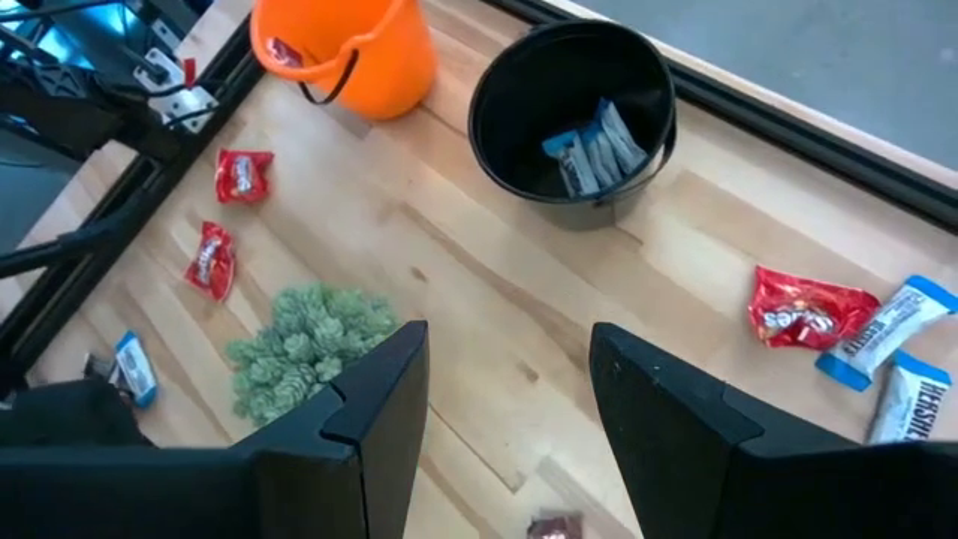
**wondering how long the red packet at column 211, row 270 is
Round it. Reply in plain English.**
Looks like 7 centimeters.

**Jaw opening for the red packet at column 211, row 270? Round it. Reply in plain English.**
Around 5 centimeters across.

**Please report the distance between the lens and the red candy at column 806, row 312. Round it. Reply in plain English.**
I'd say 35 centimeters.

